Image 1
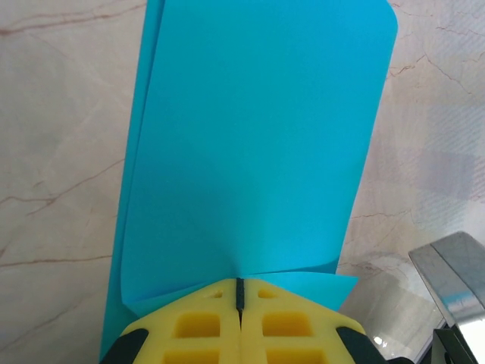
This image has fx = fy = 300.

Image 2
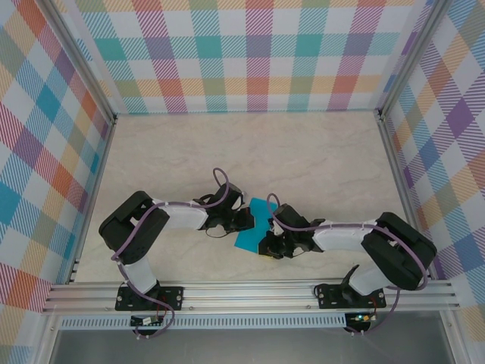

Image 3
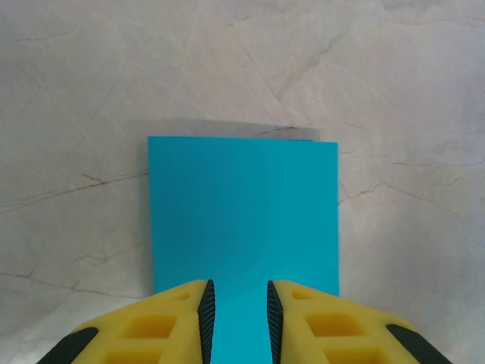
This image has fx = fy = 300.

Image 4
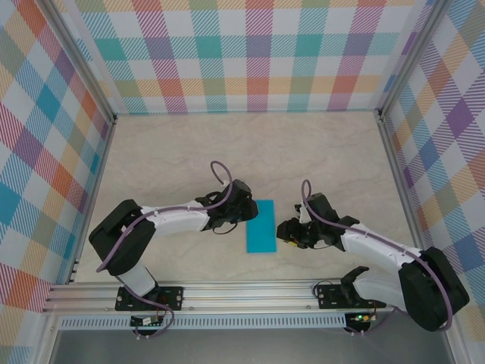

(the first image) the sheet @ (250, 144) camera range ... 0.086 metres
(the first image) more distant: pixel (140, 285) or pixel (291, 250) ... pixel (291, 250)
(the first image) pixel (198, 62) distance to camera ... 0.071 metres
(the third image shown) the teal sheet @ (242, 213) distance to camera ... 0.132 metres
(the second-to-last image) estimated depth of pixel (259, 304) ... 0.139 metres
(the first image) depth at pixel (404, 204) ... 0.170 metres
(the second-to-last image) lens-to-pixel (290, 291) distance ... 0.080 metres
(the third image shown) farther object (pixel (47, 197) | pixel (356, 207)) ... pixel (356, 207)
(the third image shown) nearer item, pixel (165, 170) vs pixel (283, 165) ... pixel (165, 170)
